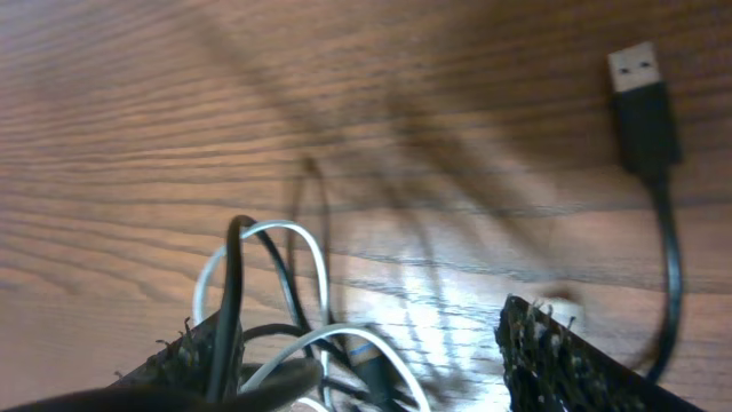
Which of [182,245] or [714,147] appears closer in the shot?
[714,147]

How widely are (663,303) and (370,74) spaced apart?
0.464 ft

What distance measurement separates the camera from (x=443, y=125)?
0.496 feet

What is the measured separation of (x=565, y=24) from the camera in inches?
5.13

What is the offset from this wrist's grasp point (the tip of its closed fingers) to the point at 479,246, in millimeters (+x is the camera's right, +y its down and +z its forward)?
(48, -17, 58)

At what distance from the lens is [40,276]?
0.278 meters

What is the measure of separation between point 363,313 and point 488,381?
0.062 meters

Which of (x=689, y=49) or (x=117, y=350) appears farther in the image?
(x=117, y=350)

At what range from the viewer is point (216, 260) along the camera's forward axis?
207 millimetres

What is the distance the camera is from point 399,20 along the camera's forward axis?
15.2cm

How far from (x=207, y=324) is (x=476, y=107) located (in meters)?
0.120

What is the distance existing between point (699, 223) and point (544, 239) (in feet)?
0.156

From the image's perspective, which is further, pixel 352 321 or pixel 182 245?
pixel 182 245

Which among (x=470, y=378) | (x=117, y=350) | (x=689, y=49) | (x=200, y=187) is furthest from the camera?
(x=117, y=350)

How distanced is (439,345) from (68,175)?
0.262m

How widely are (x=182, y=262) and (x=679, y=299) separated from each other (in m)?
0.236

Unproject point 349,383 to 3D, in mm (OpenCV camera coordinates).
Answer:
(-7, 90, 185)

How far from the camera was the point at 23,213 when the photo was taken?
275 mm

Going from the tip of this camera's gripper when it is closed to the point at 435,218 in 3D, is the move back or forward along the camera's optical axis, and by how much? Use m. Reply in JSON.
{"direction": "forward", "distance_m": 0.063}

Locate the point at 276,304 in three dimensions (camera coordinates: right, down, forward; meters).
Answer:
(-0.046, 0.054, 0.197)

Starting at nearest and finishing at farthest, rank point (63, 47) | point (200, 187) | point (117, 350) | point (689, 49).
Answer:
point (689, 49)
point (200, 187)
point (63, 47)
point (117, 350)

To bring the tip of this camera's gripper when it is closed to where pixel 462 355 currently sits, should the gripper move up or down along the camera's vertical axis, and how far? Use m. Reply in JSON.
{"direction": "down", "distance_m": 0.031}

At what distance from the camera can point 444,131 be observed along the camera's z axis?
151mm

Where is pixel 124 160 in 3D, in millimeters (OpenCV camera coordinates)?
(-146, -27, 225)

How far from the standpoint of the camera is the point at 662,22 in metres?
0.120

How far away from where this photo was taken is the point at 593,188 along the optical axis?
5.29 inches

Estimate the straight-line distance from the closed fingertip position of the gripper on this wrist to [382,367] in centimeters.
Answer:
9.4
